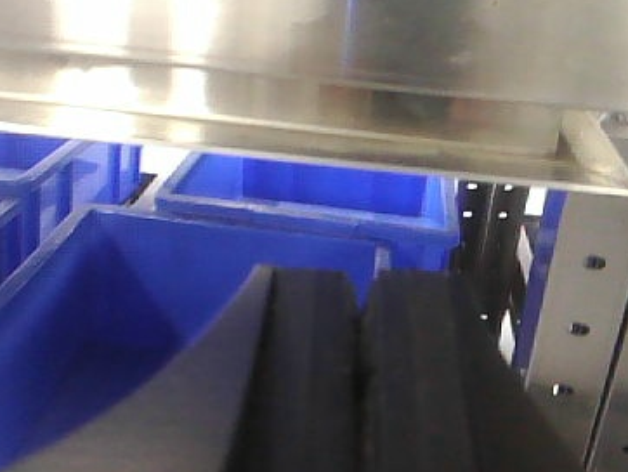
Operator: Which lies at the greater depth: the spot at (493, 96) or the spot at (616, 302)?
Robot: the spot at (616, 302)
Operator: Which is nearer to the camera, would you say: the spot at (536, 273) or the spot at (92, 269)?
Robot: the spot at (536, 273)
Operator: Say the depth of the spot at (261, 87). In cm, please.
Robot: ~32.4 centimeters
Operator: The spot at (609, 40) is how far from the camera, in cm?
Robot: ~28.6 centimeters
Operator: Calculate the distance from the spot at (536, 273) to the spot at (609, 40). In cm, please.
Robot: ~28.4 centimeters
Operator: Checking: how far is the spot at (616, 302) from the spot at (96, 405), in cm?
Robot: ~54.2 centimeters
Operator: From this vantage point, how far off is the spot at (96, 405), in cm?
Robot: ~86.2 centimeters
